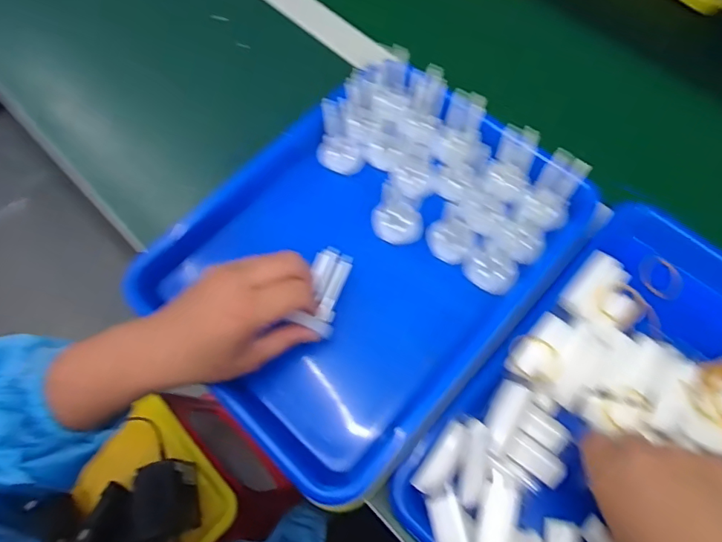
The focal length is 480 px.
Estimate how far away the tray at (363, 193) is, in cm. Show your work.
Edges: (260, 446), (573, 157)
Physical size ≈ 35.1 cm
Size in the image = √((573 − 260)² + (446 − 157)²) = 426 px
Depth = focal length × physical size / size in the image = 480 × 35.1 / 426 = 39.5 cm
